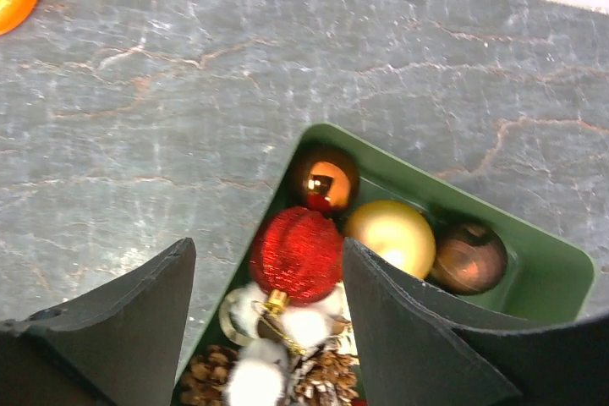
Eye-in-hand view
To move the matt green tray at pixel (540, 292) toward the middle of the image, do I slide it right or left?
Left
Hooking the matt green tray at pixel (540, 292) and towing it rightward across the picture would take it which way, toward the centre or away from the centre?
Away from the centre
